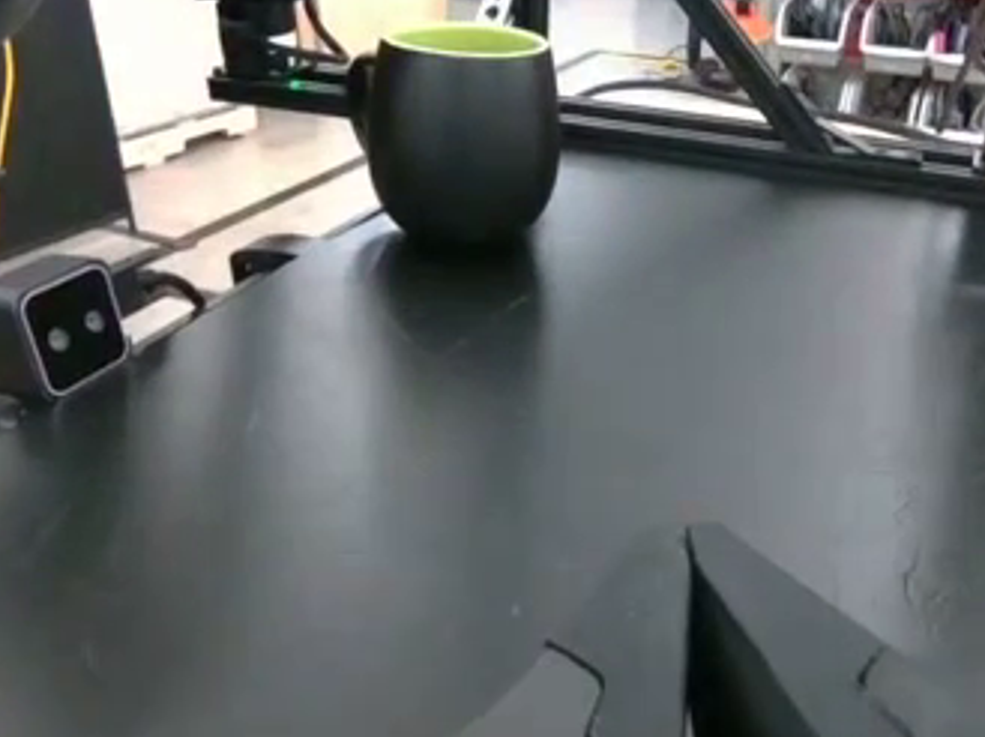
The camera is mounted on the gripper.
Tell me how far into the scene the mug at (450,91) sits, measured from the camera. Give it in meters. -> That's 0.452 m.
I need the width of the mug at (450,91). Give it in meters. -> The mug at (450,91): about 0.101 m.
